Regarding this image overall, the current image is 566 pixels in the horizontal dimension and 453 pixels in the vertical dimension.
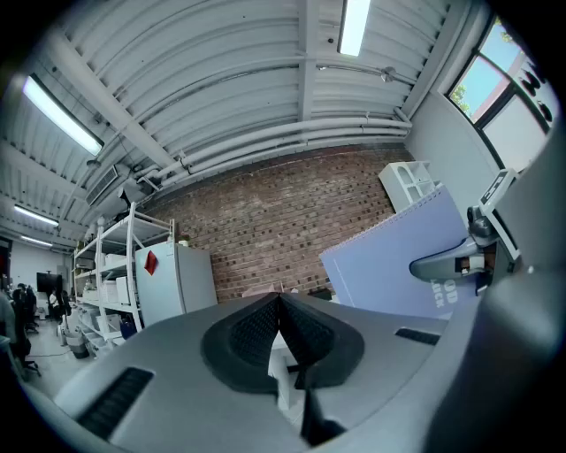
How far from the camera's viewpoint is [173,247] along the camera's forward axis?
2.704 ft

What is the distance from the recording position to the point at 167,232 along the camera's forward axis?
142.7 cm

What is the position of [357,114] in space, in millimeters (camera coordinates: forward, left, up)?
(1494, -1133, 1673)

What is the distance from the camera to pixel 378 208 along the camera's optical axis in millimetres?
1439

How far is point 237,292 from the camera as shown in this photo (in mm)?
1296

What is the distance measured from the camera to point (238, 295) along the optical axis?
1.29 m

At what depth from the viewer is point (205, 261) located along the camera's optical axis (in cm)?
123.3

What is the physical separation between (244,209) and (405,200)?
6.033 ft

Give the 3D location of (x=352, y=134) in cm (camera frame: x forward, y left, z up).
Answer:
(155.1, -99.8, 129.5)

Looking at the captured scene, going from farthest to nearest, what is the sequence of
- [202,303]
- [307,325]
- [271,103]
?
[271,103] → [202,303] → [307,325]

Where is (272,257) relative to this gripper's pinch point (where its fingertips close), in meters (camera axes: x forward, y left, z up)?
(1.262, 0.103, -0.269)

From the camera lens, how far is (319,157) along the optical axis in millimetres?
1658

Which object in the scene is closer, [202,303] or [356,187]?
[202,303]

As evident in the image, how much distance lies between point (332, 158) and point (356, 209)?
0.77 m

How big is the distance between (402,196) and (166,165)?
115.20 inches

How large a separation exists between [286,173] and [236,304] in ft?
5.54

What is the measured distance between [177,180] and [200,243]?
911 millimetres

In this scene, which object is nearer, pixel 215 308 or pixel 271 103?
pixel 215 308

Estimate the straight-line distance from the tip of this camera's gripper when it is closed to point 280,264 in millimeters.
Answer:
1286

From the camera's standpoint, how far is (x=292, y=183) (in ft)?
5.16

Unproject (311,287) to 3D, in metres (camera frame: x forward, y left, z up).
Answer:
(1.276, -0.303, -0.621)

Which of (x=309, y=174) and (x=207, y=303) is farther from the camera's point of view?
(x=309, y=174)

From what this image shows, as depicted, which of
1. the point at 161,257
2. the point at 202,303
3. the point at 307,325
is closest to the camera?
the point at 307,325

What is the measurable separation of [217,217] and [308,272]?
47.42 inches

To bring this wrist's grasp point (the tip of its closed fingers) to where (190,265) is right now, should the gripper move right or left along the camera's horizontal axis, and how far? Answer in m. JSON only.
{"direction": "left", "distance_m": 0.779}

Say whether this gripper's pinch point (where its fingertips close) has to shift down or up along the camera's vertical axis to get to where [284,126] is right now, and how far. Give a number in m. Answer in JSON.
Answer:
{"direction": "up", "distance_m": 1.151}

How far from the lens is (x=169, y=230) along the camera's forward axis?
4.639 feet
